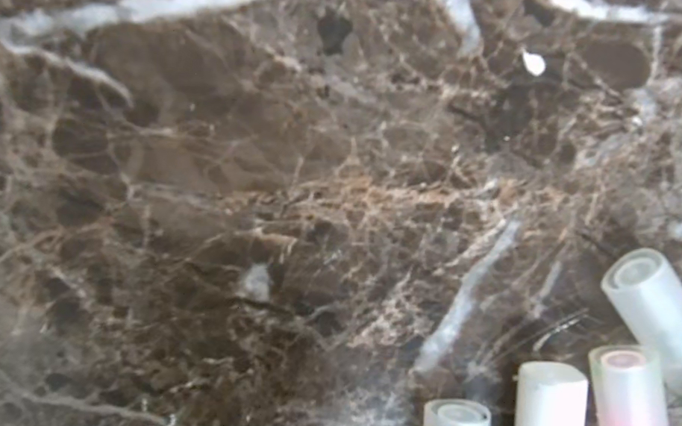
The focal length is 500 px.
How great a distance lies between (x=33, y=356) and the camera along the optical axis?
0.10m

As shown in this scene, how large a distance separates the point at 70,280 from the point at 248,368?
42 mm

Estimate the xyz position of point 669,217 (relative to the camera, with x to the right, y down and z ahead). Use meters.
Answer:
(0.087, 0.001, 0.132)

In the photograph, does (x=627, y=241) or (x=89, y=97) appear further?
(x=627, y=241)

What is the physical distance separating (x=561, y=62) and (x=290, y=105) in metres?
0.07

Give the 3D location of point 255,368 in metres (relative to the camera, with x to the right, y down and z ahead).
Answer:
(-0.020, 0.033, 0.113)

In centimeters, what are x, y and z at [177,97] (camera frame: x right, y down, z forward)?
(-3.5, -2.3, 10.8)

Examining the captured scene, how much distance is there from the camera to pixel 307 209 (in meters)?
0.11

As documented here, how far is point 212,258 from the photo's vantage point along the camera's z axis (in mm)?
111

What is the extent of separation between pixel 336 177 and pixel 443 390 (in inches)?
2.19

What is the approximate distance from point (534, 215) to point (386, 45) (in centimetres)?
5.3

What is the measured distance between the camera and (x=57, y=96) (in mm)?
104

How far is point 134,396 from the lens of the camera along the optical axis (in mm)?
109

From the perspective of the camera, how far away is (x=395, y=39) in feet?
0.38

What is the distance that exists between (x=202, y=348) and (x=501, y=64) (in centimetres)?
9.4

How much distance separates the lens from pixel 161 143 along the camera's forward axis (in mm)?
108

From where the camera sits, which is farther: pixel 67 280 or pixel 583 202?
pixel 583 202

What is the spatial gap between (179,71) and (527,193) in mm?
86

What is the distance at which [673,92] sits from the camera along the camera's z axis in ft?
0.43

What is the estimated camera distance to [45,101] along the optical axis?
10.4 centimetres
